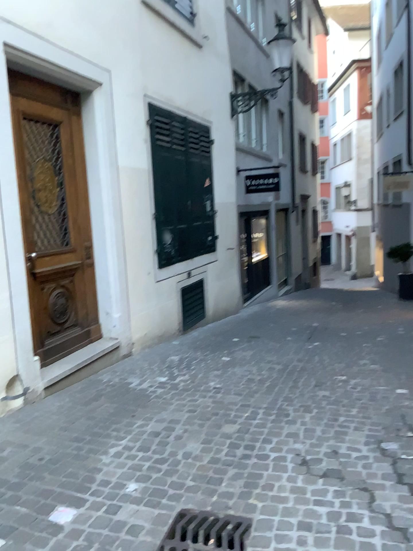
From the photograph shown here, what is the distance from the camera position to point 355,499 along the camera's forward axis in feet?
7.21

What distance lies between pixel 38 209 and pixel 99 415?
1.85 metres

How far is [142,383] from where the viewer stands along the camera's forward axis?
13.3ft

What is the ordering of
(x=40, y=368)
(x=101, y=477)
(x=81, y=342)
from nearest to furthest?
(x=101, y=477) < (x=40, y=368) < (x=81, y=342)

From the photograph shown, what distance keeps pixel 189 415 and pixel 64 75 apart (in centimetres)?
307

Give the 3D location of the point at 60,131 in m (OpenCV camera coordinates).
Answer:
(-1.35, -1.29, 4.27)

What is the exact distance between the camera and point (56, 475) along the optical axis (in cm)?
253

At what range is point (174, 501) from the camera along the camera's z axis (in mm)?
2309

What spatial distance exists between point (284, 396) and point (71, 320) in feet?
7.06

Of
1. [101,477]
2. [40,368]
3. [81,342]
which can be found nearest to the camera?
[101,477]

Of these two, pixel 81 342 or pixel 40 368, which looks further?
pixel 81 342

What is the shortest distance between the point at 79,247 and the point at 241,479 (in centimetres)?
291

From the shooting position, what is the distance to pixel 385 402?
345 cm

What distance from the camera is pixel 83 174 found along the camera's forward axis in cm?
467

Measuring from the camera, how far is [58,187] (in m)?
4.27

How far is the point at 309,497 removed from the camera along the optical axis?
2.25 metres

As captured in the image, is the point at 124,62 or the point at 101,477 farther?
the point at 124,62

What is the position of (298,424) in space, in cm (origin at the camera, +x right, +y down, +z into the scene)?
(63, 104, 310)

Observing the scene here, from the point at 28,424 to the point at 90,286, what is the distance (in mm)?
1808

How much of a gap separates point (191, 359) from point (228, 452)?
210 centimetres

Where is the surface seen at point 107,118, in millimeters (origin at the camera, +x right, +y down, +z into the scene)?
(-1000, -1540, 4684)

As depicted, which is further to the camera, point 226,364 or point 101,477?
point 226,364

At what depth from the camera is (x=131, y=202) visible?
498 cm
